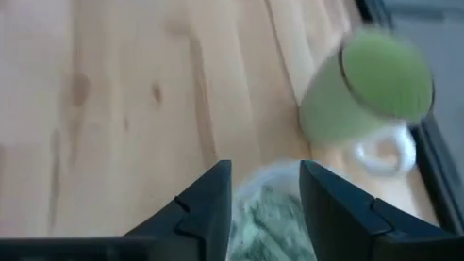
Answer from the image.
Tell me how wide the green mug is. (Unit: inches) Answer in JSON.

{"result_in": 3.4}

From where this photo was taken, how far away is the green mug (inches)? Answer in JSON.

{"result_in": 9.6}

